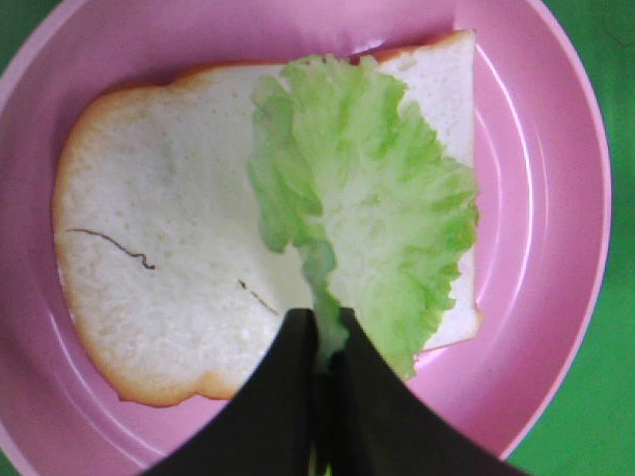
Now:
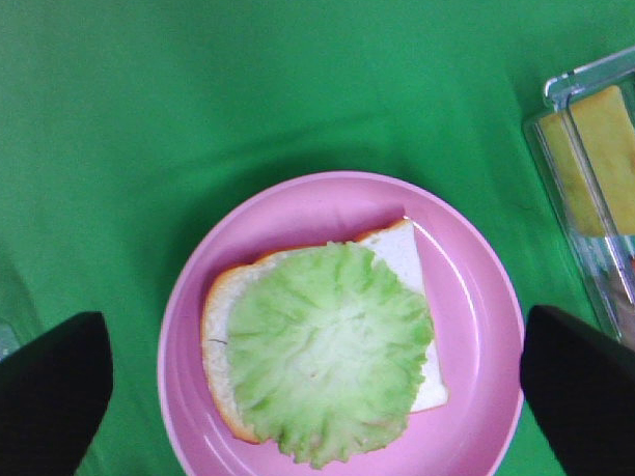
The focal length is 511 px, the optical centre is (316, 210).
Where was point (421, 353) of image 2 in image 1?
[453, 263]
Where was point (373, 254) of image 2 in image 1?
[403, 89]
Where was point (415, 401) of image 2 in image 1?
[432, 336]
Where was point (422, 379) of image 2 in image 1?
[451, 303]
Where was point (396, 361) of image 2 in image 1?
[415, 276]
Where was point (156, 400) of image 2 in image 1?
out of view
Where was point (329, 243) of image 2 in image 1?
[329, 59]
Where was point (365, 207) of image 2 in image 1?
[391, 1]
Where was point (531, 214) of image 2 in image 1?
[627, 54]
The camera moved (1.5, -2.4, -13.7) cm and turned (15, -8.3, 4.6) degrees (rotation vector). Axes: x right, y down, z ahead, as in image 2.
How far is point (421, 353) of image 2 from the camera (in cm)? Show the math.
Match in image 1: (453, 263)
Lens distortion: small
With the camera's turn undone = (453, 263) rotated by (-15, 8.3, -4.6) degrees = (558, 396)
Parallax in x = 558 - 421 = 137 px
Pixels from centre = 558 - 316 = 242 px
Depth = (focal length · move right - pixels from centre · move ahead) / parallax = (511 · 1.5 - 242 · (-13.7)) / 137 = (766.5 - (-3315.4)) / 137 = 4081.9 / 137 = 29.8 cm
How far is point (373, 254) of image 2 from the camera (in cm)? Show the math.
Match in image 1: (403, 89)
Lens distortion: small
With the camera's turn undone = (403, 89) rotated by (-15, 8.3, -4.6) degrees = (473, 214)
Parallax in x = 473 - 373 = 100 px
Pixels from centre = 473 - 316 = 157 px
Depth = (focal length · move right - pixels from centre · move ahead) / parallax = (511 · 1.5 - 157 · (-13.7)) / 100 = (766.5 - (-2150.9)) / 100 = 2917.4 / 100 = 29.2 cm
